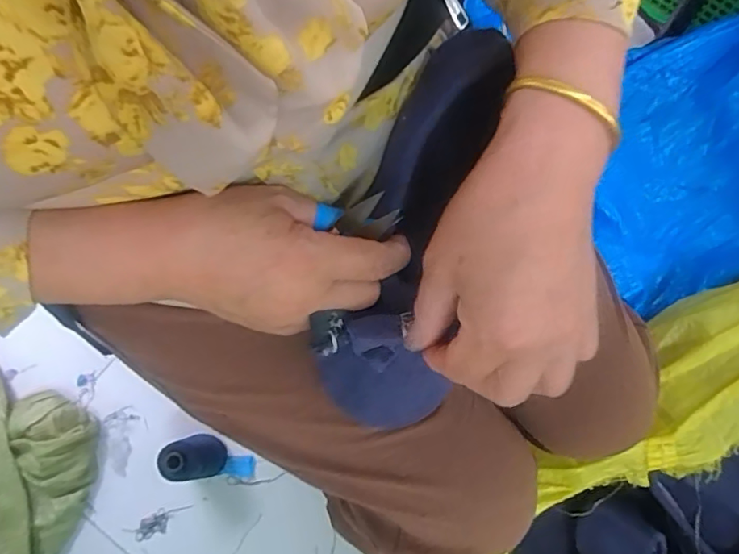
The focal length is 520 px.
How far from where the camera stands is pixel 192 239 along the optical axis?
0.27 meters

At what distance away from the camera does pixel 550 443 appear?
37.6 centimetres

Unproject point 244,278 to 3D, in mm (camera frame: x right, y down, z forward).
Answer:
(-62, 1, 271)

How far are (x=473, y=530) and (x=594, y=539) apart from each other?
28.8 centimetres

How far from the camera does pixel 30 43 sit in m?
0.18

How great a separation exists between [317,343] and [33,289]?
14.3 cm

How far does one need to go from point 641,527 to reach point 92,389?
2.578ft

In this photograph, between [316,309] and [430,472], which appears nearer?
[316,309]

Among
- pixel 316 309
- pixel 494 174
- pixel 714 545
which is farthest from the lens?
pixel 714 545

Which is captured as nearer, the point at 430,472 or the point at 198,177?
the point at 198,177

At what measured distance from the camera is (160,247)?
0.888ft

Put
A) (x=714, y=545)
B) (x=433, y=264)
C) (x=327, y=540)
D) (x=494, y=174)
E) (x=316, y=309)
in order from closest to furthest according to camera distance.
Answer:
(x=494, y=174) < (x=433, y=264) < (x=316, y=309) < (x=714, y=545) < (x=327, y=540)

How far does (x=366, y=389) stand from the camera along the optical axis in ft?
1.03

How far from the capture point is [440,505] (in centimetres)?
32.3

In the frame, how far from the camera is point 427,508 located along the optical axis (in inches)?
12.75

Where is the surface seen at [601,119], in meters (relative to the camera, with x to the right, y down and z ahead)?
(0.099, -0.067, 0.214)

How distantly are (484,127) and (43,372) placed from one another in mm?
807

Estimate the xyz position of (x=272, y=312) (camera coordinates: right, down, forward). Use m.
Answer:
(-0.050, 0.019, 0.279)

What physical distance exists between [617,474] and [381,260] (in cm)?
34.7

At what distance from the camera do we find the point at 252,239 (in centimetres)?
26.9

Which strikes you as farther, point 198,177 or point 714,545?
point 714,545

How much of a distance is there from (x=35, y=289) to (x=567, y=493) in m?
0.45

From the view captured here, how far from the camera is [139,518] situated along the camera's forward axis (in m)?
0.80
